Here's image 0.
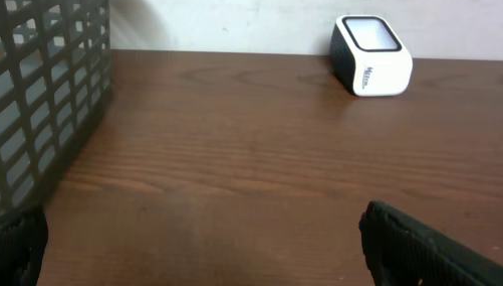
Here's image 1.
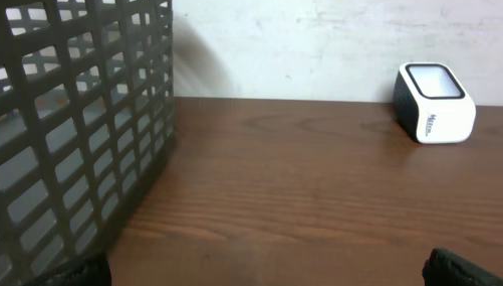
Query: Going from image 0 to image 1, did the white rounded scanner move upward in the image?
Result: No
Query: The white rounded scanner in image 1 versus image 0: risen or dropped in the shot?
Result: Dropped
